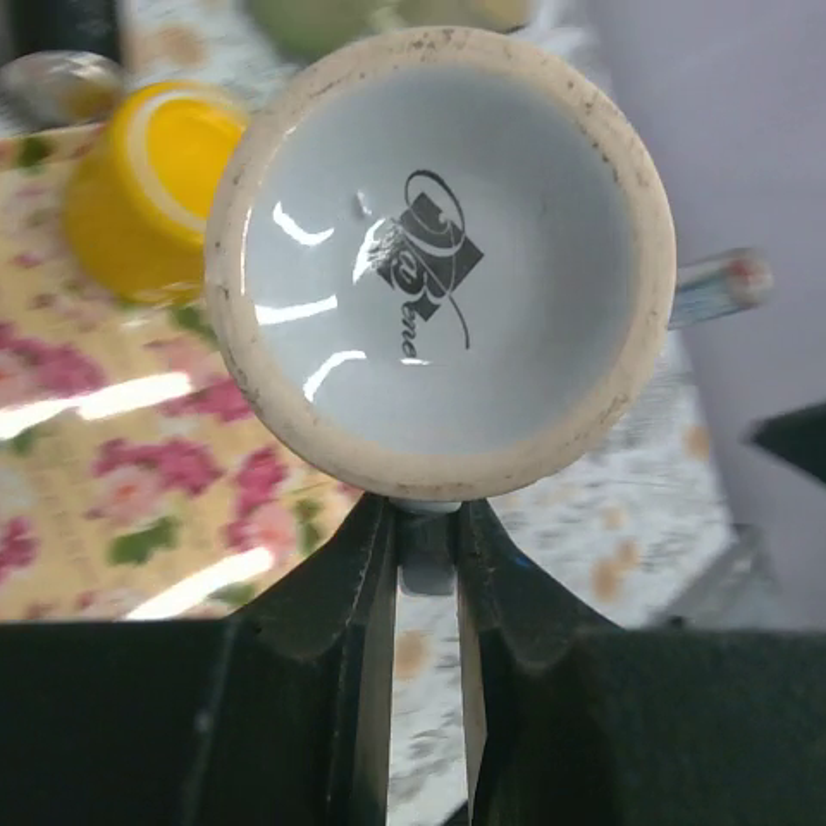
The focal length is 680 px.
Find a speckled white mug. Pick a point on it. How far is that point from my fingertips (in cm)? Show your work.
Where the fingertips would meet: pixel (427, 501), depth: about 14.9 cm
Speckled white mug: pixel (441, 257), depth: about 10.0 cm
Forward = object depth - fingertip depth = 10.0 - 14.9 = -4.9 cm
Right of the fingertips: about 0.2 cm
Down from the fingertips: about -4.2 cm
Straight-line distance = sqrt(forward^2 + right^2 + down^2) = sqrt((-4.9)^2 + 0.2^2 + (-4.2)^2) = 6.5 cm
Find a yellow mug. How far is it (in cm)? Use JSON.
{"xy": [140, 193], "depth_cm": 28.3}
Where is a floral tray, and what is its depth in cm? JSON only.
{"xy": [90, 465], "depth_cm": 33.4}
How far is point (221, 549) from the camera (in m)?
0.37
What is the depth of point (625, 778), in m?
0.03
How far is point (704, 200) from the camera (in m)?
0.70
